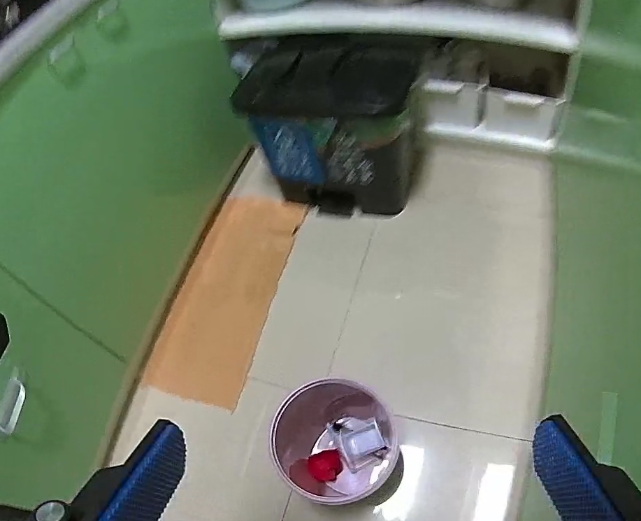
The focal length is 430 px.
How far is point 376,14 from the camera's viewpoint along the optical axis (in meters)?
0.965

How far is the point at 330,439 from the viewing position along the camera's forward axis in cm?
79.8

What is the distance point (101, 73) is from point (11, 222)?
342 mm

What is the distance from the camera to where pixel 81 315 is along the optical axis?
2.638ft

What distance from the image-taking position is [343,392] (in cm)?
73.3

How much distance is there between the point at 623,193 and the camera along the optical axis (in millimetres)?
463

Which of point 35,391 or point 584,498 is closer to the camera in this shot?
point 584,498

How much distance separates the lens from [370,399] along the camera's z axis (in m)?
0.691

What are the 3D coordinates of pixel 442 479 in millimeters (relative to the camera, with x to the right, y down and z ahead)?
(234, 423, 736)

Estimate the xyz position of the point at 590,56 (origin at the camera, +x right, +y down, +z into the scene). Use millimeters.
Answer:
(523, -428, 669)

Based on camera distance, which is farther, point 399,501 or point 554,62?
point 554,62

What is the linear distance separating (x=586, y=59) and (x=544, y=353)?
65.5 centimetres

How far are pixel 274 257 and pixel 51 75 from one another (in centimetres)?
71.4

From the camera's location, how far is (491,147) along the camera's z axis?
3.741ft

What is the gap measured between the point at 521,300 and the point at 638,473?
67.9cm

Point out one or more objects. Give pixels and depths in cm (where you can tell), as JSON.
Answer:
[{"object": "orange mat", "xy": [224, 306], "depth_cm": 107.7}, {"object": "red scrap", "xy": [323, 467], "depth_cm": 75.2}, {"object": "small pink bin", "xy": [290, 432], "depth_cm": 71.9}, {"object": "black pedal bin", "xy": [335, 131], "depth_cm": 90.5}, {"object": "clear-white wrapper", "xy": [365, 444]}]

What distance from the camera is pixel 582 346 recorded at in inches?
22.25

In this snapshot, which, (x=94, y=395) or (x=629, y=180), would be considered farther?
(x=94, y=395)
